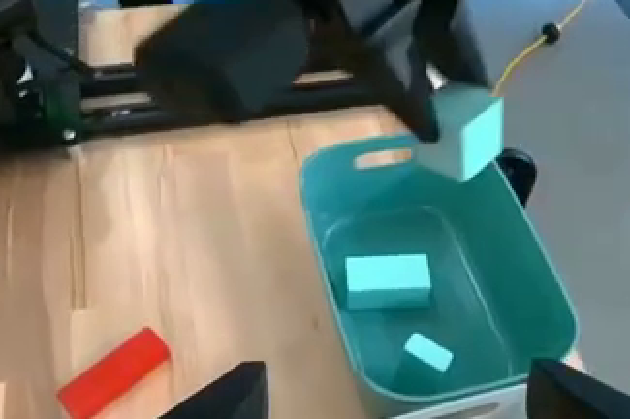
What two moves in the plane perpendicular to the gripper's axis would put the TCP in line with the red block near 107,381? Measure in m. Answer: left: 0.172, then down: 0.158
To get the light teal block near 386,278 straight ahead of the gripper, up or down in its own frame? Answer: down
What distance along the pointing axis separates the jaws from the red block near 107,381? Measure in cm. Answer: 27.3
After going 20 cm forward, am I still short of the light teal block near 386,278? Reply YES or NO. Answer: YES.
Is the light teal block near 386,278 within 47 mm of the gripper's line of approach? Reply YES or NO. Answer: NO.
